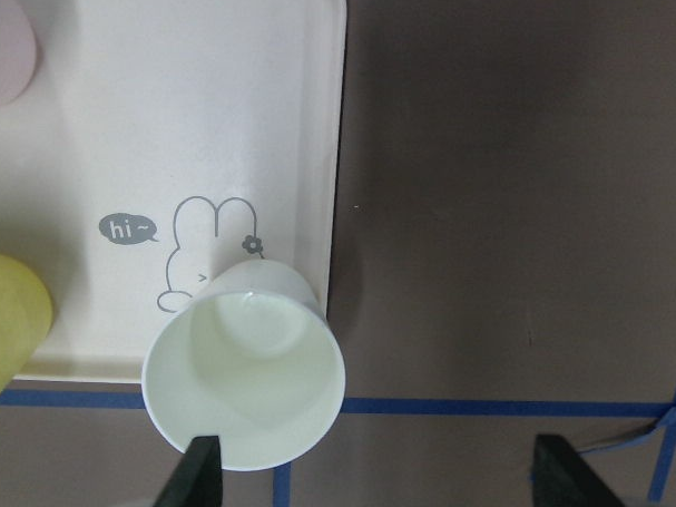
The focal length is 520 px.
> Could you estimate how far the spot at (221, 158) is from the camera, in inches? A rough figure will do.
The spot at (221, 158) sits about 10 in away.
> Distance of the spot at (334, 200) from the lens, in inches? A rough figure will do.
10 in from the camera.
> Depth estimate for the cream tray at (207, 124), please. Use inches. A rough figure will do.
Roughly 10 in from the viewpoint.
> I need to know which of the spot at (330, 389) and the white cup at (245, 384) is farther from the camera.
The white cup at (245, 384) sits farther back.
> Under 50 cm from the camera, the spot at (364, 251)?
yes
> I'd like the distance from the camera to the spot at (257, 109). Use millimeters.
253 mm.
